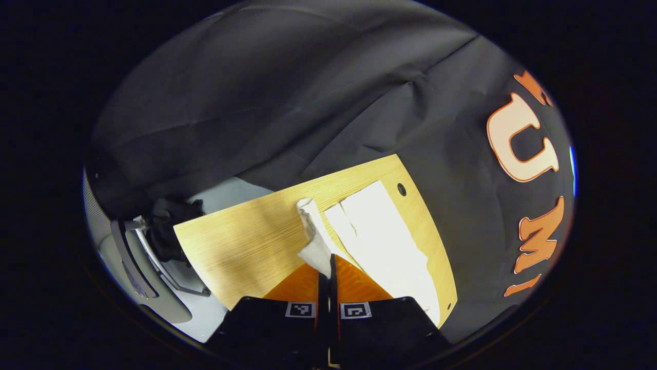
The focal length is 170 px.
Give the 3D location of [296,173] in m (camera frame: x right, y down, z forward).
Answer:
(-0.157, -0.076, 0.791)

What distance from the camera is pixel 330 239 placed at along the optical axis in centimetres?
29.8

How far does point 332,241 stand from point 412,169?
20.78 inches

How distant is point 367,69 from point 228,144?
0.538 meters

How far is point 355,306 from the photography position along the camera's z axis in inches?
2.27

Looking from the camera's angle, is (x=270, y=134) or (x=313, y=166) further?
(x=313, y=166)

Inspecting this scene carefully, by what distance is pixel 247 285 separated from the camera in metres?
0.188

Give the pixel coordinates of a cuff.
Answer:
(309,216)

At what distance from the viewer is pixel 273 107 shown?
0.418 metres

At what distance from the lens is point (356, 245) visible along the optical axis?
319 mm

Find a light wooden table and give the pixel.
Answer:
[246,241]

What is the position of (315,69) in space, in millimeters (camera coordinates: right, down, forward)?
(-31, -345, 315)

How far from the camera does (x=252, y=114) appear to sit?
41.4 cm

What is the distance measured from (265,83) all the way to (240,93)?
7.1cm

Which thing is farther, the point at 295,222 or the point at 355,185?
the point at 355,185

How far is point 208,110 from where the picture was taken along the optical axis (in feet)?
1.010

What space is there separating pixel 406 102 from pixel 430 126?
0.139m

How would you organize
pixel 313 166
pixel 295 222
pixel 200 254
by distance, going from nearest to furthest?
1. pixel 200 254
2. pixel 295 222
3. pixel 313 166

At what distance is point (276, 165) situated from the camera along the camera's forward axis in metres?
0.791
